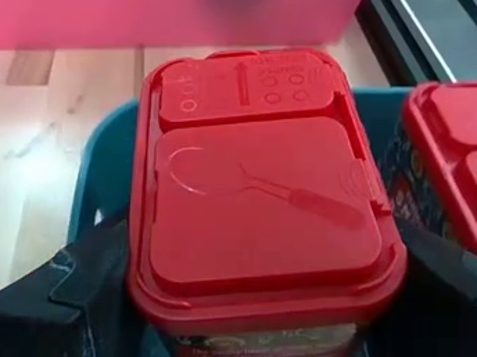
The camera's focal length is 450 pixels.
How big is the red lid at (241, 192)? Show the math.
Real span ≈ 4.4 cm
Edge pixels: (133, 200), (380, 182)
Span in pixels = sqrt((380 - 133)^2 + (200 - 182)^2) = 248 px
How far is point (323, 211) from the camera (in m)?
0.075
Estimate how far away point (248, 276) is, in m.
0.070
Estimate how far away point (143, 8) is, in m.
0.236
